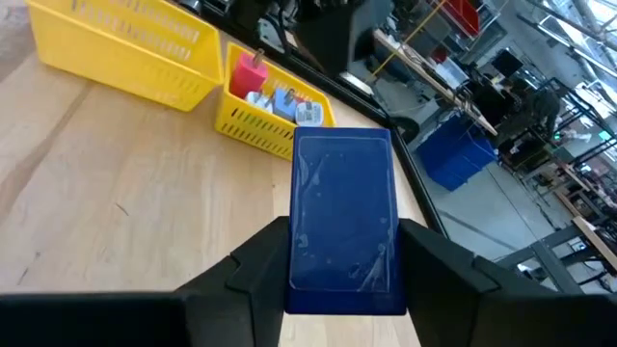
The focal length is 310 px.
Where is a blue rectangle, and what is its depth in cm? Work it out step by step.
Location: (343, 221)
Edges: (345, 315), (350, 129)
Apparent span = √((350 − 345)² + (315 − 129)²) = 186 px
Physical span ≈ 5.8 cm
Distance = focal length × physical span ÷ apparent span = 310 × 5.8 ÷ 186 = 9.7 cm
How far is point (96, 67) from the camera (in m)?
0.264
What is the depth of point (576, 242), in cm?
224.8
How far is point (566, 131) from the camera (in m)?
4.374
